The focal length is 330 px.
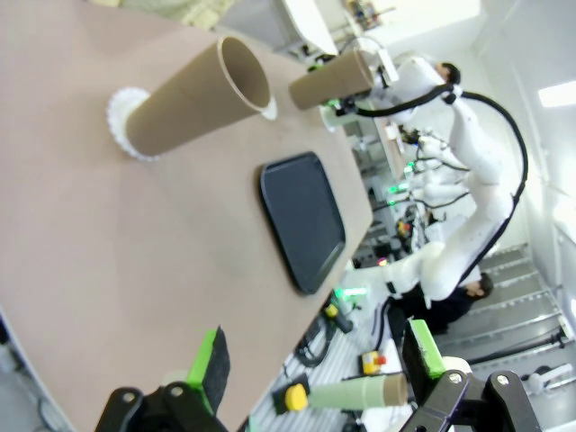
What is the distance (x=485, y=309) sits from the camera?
390.7 cm

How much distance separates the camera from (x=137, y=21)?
0.387 m

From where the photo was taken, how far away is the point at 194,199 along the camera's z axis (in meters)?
0.425

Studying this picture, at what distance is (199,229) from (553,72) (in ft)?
12.620

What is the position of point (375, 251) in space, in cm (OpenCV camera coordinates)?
(79.2, 27.2, 286.5)

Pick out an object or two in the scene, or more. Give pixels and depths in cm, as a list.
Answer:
- tan cup [193,94]: 28.3 cm

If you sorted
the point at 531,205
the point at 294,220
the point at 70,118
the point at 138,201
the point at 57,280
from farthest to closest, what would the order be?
the point at 531,205
the point at 294,220
the point at 138,201
the point at 70,118
the point at 57,280

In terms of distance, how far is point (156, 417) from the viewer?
3.27 inches

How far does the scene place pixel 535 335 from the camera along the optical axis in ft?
9.930

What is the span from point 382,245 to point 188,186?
2606 mm

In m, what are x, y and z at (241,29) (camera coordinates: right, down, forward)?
(-0.225, -0.941, 1.406)

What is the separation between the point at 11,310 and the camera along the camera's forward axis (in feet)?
0.622

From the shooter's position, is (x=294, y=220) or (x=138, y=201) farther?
(x=294, y=220)

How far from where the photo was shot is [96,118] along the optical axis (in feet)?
1.013

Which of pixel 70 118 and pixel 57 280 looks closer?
pixel 57 280

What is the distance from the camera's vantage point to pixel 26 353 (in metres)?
0.190

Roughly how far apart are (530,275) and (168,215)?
5.213 meters

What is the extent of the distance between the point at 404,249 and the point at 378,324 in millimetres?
1496
